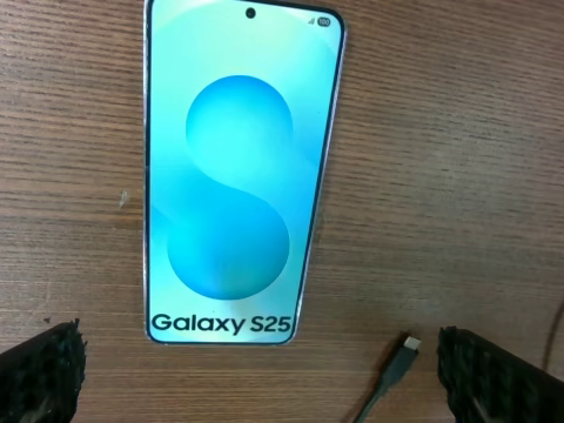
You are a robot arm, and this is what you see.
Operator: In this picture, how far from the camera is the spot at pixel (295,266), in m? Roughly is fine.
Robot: approximately 0.17 m
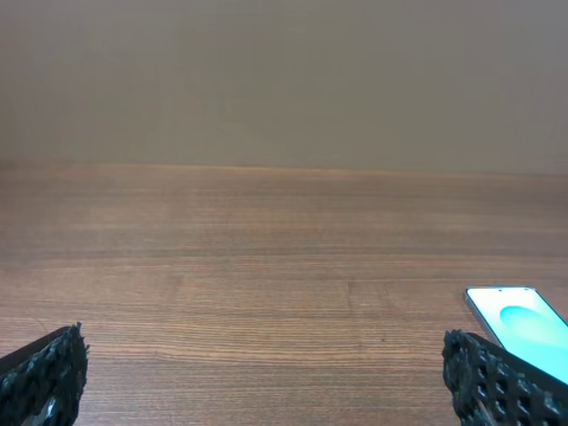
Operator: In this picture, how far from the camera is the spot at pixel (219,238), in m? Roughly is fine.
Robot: approximately 0.44 m
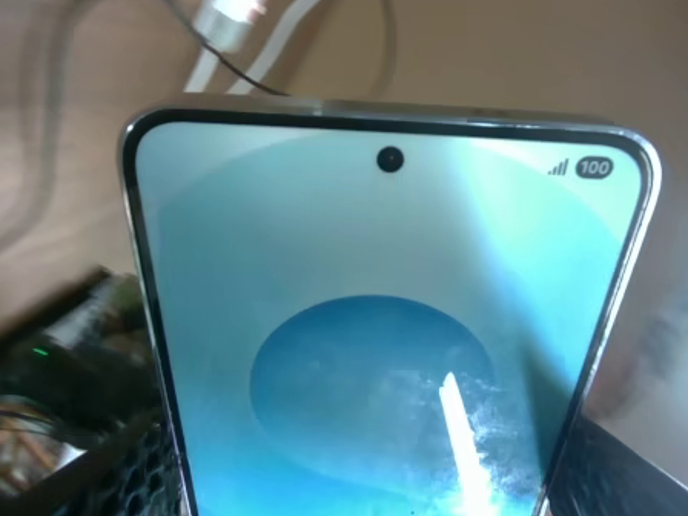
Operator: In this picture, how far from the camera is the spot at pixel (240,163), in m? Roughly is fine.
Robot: approximately 0.07 m
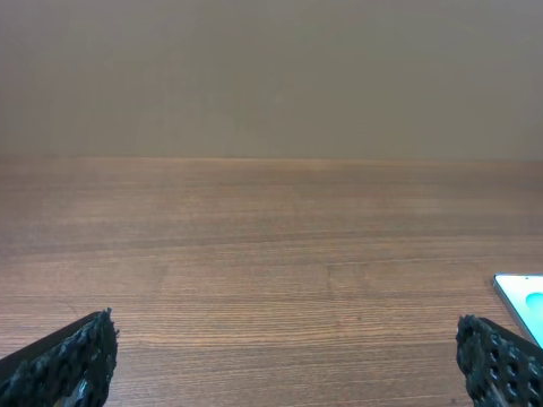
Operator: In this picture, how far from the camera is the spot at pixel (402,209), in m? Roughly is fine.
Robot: approximately 0.49 m
